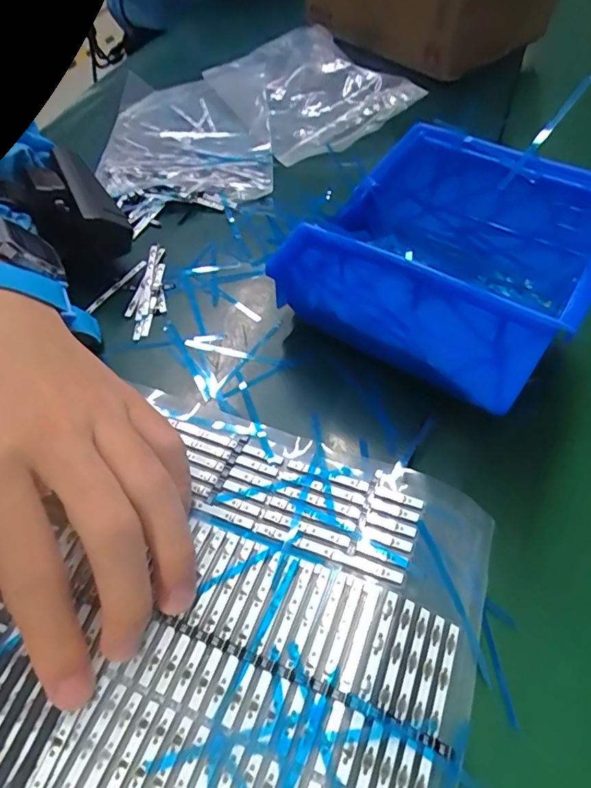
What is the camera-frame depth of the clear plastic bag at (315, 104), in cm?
44.0
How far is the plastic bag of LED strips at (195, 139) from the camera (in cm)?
40.9
